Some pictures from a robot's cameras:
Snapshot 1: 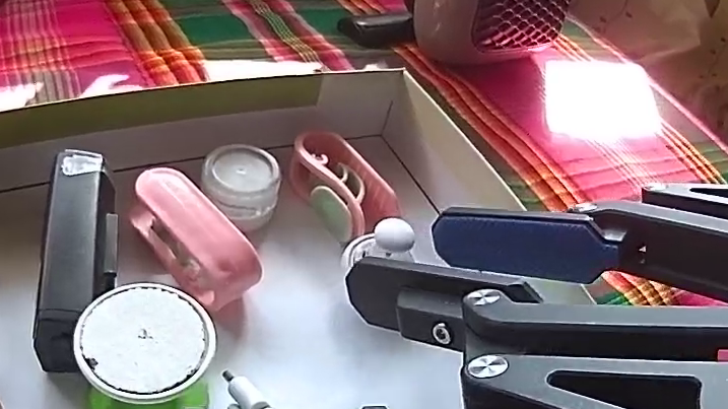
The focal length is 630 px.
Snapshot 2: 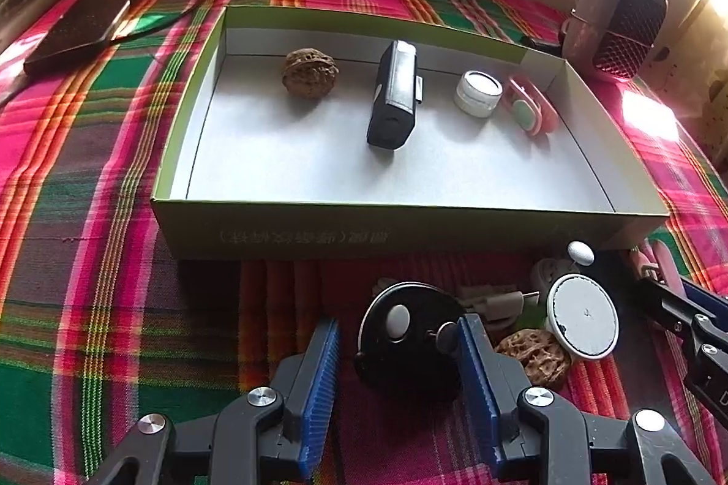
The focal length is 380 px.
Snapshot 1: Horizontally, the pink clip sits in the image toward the left.
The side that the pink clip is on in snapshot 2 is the right.
